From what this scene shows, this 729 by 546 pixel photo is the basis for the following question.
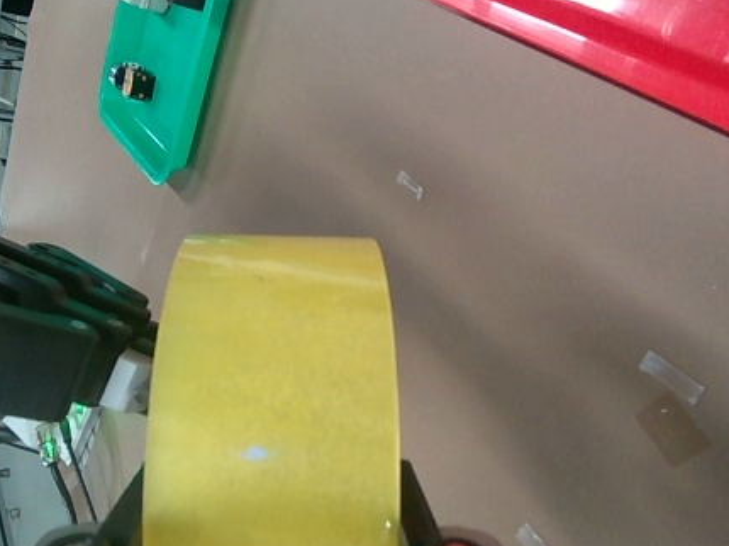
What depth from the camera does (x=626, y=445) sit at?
0.34 meters

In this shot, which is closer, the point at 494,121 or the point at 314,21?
the point at 494,121

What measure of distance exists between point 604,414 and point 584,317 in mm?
51

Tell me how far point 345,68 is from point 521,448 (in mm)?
310

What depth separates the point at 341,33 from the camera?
517 millimetres

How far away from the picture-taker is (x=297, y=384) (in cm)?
13.3

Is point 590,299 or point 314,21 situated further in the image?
point 314,21

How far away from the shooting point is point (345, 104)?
51.3cm

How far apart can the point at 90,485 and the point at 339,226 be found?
26.04 inches

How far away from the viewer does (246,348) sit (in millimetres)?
136

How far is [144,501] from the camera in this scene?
0.12 metres

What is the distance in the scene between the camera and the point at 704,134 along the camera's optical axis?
0.31 meters

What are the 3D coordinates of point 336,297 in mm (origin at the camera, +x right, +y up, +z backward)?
(-6, -5, -146)

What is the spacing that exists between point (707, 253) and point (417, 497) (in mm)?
236

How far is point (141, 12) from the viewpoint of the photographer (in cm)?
78.9

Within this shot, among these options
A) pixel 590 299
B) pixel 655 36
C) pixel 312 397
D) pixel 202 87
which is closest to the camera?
pixel 312 397

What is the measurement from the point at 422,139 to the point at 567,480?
0.761 ft

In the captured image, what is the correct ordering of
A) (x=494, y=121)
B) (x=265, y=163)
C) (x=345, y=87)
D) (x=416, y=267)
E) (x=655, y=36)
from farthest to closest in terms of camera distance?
(x=265, y=163)
(x=345, y=87)
(x=416, y=267)
(x=494, y=121)
(x=655, y=36)

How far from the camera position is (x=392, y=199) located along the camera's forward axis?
47.2 centimetres

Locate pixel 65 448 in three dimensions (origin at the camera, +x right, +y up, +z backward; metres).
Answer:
(-0.420, -0.246, -0.900)

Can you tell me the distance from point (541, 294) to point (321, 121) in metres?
0.25

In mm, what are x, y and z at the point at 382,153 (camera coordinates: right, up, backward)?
(12, 88, -480)

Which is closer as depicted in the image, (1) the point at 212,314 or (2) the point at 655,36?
(1) the point at 212,314
